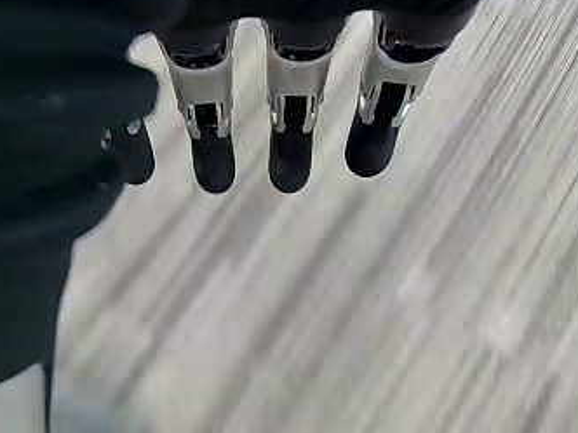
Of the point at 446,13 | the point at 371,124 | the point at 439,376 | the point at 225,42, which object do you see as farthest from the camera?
the point at 439,376

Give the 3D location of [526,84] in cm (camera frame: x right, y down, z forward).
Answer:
(27.3, -14.7, 70.9)

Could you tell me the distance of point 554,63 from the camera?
0.718 metres

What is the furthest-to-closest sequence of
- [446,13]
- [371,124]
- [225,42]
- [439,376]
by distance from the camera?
1. [439,376]
2. [371,124]
3. [225,42]
4. [446,13]

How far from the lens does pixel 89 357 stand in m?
0.594

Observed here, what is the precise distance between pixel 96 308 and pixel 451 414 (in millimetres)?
408

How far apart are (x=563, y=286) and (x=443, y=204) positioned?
151 mm

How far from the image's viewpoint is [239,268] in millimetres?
633

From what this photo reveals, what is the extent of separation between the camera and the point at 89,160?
2.21 inches

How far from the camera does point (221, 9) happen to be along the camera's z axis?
73mm

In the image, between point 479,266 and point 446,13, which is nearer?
point 446,13

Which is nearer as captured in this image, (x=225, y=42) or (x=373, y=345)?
(x=225, y=42)

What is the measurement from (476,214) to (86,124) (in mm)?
631

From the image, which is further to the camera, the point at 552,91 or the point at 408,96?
the point at 552,91

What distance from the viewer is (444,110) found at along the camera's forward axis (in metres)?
0.704

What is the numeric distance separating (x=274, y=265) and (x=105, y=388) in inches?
9.33

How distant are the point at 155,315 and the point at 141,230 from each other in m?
0.111

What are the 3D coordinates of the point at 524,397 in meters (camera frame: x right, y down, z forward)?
(0.236, 0.182, 0.552)

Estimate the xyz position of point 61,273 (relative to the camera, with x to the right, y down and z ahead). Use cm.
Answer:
(-2.5, 0.6, 5.9)

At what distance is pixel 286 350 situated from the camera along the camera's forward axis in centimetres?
58.7

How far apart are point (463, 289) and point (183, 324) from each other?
309 millimetres

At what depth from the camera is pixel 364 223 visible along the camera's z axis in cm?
64.8

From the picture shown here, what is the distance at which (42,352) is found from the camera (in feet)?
0.194
